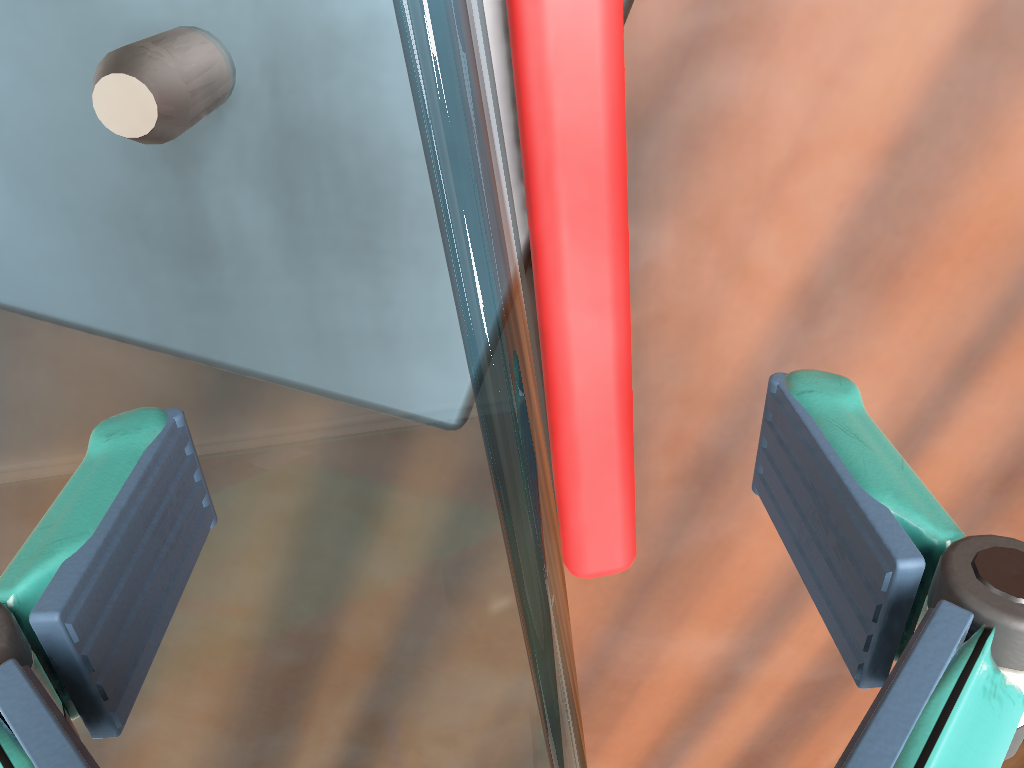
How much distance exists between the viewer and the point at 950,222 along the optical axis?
0.191 m

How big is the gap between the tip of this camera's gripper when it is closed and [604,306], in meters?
0.055

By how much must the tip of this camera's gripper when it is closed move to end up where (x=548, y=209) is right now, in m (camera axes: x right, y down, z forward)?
(0.013, -0.047, 0.026)

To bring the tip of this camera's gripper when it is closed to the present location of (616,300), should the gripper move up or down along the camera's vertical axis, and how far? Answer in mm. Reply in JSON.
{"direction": "up", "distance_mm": 29}

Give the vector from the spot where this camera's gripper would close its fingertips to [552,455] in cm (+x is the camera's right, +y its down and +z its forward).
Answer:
(1.6, 0.8, 6.8)

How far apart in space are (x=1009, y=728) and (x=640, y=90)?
0.136 m

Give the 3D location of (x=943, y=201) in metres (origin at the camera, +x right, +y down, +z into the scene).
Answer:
(0.104, -0.044, 0.189)

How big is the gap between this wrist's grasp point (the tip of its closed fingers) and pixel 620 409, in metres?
0.065

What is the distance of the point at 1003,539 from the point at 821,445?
0.026 meters

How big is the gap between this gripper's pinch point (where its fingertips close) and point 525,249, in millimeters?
63

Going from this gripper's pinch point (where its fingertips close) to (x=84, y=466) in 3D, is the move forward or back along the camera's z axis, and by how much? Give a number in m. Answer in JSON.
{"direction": "back", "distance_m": 0.020}

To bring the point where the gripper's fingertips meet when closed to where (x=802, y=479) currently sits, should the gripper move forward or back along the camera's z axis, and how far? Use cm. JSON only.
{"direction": "back", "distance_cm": 1.7}

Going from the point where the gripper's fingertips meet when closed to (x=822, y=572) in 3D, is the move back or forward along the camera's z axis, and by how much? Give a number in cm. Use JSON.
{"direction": "back", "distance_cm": 2.3}

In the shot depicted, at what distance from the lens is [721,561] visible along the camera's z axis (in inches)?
9.60

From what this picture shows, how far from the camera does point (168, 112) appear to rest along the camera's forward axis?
12.9cm

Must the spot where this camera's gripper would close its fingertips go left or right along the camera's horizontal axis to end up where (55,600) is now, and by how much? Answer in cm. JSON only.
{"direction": "left", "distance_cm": 4.9}

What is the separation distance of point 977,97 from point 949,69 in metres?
0.010

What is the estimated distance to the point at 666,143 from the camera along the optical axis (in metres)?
0.178

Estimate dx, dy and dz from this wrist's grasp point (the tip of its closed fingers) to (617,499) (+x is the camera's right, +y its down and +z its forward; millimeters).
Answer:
(33, 20, 72)

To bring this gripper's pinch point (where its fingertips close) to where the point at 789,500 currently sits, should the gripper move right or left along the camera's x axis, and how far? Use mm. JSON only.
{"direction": "right", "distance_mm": 49}
